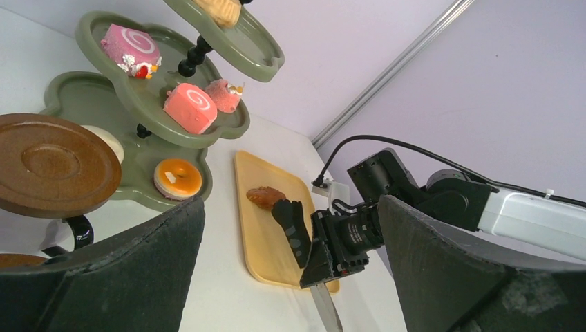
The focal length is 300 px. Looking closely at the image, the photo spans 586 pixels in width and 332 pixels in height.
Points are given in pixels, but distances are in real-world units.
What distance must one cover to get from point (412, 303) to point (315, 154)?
2.918ft

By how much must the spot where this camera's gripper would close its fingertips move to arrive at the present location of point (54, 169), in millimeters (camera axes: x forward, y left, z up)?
(105, 207, 16)

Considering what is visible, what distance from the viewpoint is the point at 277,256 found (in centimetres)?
52.4

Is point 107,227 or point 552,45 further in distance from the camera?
point 552,45

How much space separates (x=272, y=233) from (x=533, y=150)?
0.63 metres

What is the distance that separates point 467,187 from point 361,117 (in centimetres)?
68.2

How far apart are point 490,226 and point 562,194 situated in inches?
18.04

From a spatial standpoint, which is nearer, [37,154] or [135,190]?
[37,154]

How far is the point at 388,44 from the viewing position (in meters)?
0.87

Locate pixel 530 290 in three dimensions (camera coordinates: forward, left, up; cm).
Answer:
(5.5, -4.4, -2.3)

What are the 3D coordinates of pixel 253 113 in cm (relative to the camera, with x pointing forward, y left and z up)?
(86.4, 12.0, 15.6)

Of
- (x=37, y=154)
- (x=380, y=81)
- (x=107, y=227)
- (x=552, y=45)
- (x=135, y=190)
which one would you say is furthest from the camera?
(x=380, y=81)

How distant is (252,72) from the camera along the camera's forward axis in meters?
0.33

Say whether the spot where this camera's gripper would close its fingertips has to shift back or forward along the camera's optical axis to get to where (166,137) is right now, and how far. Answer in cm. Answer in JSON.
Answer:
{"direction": "forward", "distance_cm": 18.6}

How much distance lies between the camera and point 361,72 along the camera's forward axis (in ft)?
3.01

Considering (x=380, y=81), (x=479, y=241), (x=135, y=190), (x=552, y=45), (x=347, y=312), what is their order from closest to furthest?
(x=479, y=241) → (x=135, y=190) → (x=347, y=312) → (x=552, y=45) → (x=380, y=81)

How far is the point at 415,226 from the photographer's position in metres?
0.10

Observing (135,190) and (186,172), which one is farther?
(186,172)

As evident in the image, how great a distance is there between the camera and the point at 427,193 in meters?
0.37

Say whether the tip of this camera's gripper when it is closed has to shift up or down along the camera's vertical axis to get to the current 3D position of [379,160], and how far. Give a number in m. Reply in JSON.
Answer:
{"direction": "up", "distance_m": 0.026}

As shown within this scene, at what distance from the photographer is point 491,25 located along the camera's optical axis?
0.80 meters

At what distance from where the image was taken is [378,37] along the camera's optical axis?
2.742 feet

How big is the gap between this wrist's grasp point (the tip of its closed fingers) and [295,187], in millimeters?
588

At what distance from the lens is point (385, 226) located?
0.456 ft

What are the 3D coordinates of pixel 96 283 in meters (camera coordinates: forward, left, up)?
(0.068, 0.046, -0.027)

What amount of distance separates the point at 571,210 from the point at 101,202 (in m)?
0.48
